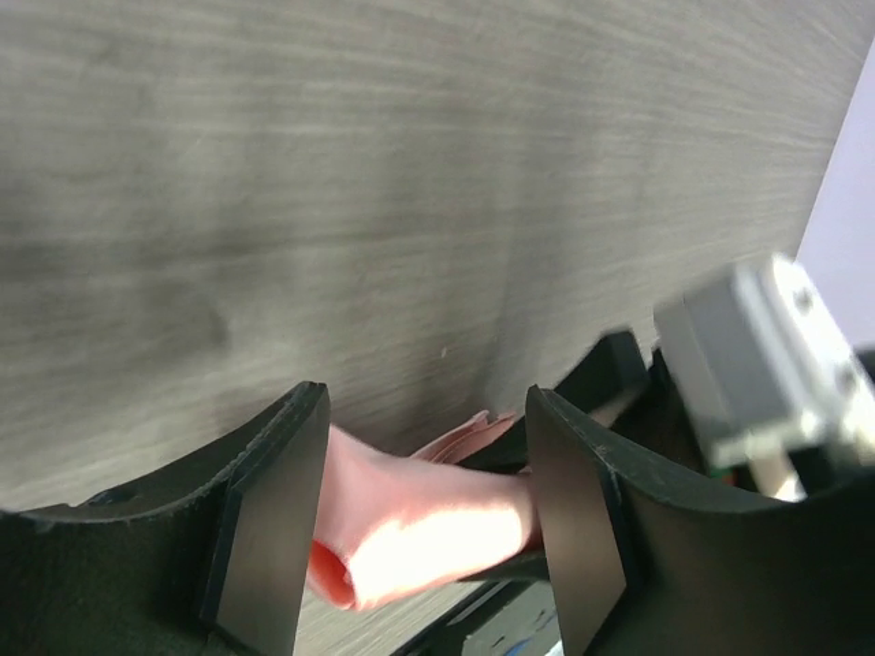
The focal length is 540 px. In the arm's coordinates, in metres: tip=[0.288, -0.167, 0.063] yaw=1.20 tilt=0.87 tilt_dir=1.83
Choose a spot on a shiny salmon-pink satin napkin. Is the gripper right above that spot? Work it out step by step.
Shiny salmon-pink satin napkin: pixel (412, 525)
Going straight down, the gripper lands at: (320, 340)
Offset right in the image ≈ -0.003 m
Offset up in the image ≈ -0.047 m
Image right, in the arm's axes = (cos(yaw), sin(yaw)) = (cos(1.20), sin(1.20)) = (0.362, 0.932)
Image up, in the arm's axes = (-sin(yaw), cos(yaw)) = (-0.932, 0.362)
Move = offset right × image right + offset up × image up = -0.003 × (0.362, 0.932) + (-0.047) × (-0.932, 0.362) = (0.043, -0.020) m
Goal = tip + move = (0.288, -0.167) + (0.043, -0.020) = (0.331, -0.187) m
Distance to move = √(0.043² + (-0.020)²) = 0.047 m
Lined up (within 0.02 m)? 0.047 ≥ 0.02, so no
